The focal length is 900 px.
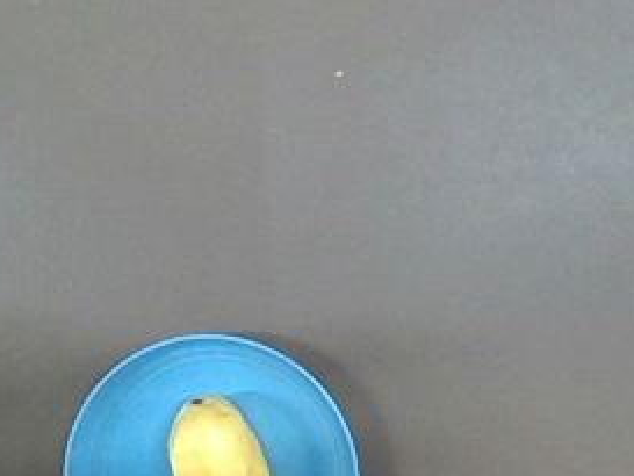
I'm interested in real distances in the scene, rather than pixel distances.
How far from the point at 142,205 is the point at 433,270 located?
0.199m

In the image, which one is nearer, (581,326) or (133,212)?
(581,326)

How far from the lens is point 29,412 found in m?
0.638

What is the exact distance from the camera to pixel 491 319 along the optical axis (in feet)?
1.934

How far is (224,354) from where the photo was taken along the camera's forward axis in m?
0.603

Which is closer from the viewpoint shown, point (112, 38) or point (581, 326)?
point (581, 326)

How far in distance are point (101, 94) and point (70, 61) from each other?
1.16 inches

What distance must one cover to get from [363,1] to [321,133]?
0.297ft

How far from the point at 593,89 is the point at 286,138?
204 millimetres

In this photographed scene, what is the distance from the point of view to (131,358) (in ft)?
1.974

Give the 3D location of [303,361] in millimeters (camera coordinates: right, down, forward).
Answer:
(-9, 83, 609)

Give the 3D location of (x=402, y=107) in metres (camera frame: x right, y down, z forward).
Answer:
(0.057, -0.085, 0.597)

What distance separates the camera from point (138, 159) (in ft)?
2.047

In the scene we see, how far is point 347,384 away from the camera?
60.4 centimetres

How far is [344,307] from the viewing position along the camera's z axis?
1.983 ft

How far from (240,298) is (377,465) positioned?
146 mm

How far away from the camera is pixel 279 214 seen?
61.0cm

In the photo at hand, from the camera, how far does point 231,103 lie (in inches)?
24.17

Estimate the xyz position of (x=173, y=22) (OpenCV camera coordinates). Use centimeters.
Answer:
(-9.3, -14.2, 61.9)

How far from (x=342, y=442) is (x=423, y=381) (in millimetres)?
67
